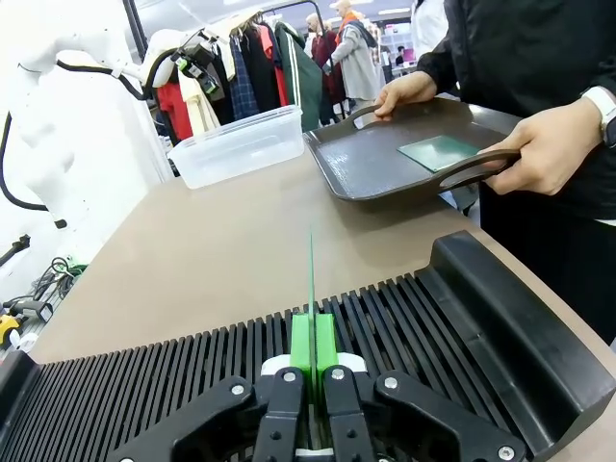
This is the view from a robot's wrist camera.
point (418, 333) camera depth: 21.8 cm
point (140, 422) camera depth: 20.0 cm
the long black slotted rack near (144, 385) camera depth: 23.1 cm
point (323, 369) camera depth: 11.3 cm
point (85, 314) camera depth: 38.5 cm
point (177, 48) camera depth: 76.4 cm
